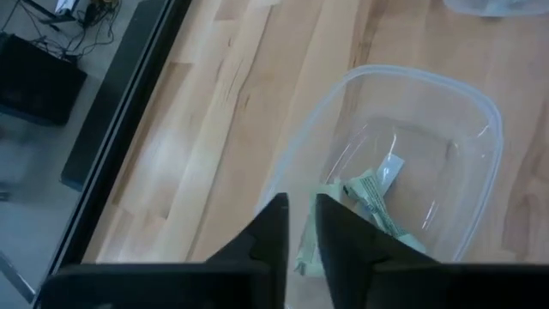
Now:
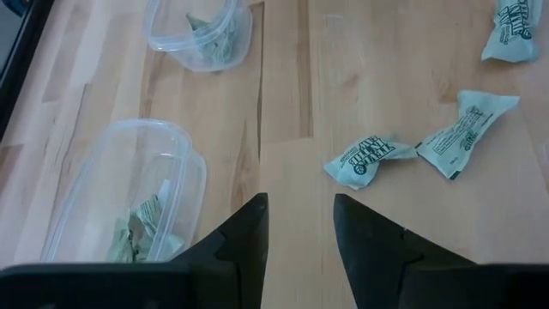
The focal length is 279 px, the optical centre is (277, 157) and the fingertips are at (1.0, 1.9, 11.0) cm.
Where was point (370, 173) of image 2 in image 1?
out of view
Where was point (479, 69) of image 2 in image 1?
out of view
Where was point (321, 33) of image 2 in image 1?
out of view
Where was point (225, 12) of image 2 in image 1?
out of view
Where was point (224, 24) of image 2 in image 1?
out of view
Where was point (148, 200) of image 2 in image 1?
[371, 176]
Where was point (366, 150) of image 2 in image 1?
out of view
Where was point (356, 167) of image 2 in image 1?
out of view
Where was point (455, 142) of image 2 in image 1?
out of view
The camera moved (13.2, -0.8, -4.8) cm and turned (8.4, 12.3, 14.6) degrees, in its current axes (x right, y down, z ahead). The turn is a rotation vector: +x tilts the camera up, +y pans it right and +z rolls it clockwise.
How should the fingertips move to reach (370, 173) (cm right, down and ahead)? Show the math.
Same point in image 1: out of view, so can't triangulate
Estimated depth: about 17.8 cm
Right of the camera = (x - centre x) * depth / focal length = (370 - 277) * 17.8 / 279 = 5.9 cm
Down from the camera = (y - centre y) * depth / focal length = (173 - 157) * 17.8 / 279 = 1.0 cm
From the fingertips = (right, down, depth) - fingertips = (5.9, 1.0, 17.8) - (1.0, 1.9, 11.0) = (4.9, -0.9, 6.8) cm
Between the fingers? no
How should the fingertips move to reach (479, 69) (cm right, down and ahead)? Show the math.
Same point in image 1: out of view, so can't triangulate
Estimated depth: about 18.5 cm
Right of the camera: about 13.6 cm
Down from the camera: about -5.9 cm
From the fingertips = (right, down, depth) - fingertips = (13.6, -5.9, 18.5) - (1.0, 1.9, 11.0) = (12.6, -7.8, 7.5) cm
Between the fingers? no
